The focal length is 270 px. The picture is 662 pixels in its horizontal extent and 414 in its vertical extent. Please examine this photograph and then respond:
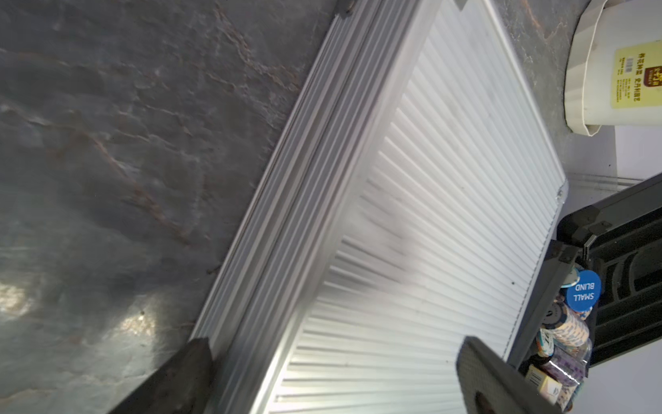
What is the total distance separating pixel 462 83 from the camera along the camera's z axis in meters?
0.114

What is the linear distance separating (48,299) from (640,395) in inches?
36.90

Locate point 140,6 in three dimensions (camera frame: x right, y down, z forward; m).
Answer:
(-0.067, -0.066, 0.093)

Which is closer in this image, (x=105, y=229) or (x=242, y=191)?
(x=105, y=229)

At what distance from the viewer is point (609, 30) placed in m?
0.304

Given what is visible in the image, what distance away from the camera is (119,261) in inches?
4.12

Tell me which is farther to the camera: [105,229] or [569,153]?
[569,153]

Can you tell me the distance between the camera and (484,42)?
0.383ft

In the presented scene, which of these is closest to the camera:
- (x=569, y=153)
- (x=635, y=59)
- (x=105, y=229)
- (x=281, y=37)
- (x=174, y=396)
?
(x=174, y=396)

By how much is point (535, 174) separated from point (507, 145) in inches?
1.94

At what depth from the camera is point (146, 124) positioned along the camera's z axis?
3.97 inches

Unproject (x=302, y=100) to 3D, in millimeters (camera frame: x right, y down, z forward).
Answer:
(-14, -49, 132)

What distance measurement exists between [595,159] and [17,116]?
0.725 m

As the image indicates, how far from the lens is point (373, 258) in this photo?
0.110 metres

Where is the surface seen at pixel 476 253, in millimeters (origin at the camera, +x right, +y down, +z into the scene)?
(82, 24, 153)

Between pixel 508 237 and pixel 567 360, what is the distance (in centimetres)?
32.5

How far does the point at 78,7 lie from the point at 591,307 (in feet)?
1.803

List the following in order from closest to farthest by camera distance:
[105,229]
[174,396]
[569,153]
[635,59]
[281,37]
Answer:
[174,396] < [105,229] < [281,37] < [635,59] < [569,153]

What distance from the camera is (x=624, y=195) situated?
360mm

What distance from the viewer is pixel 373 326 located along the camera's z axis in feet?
0.389

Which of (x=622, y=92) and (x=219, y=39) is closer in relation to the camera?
(x=219, y=39)

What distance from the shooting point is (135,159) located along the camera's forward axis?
10.1cm

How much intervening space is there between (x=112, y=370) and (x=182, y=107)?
0.104 m
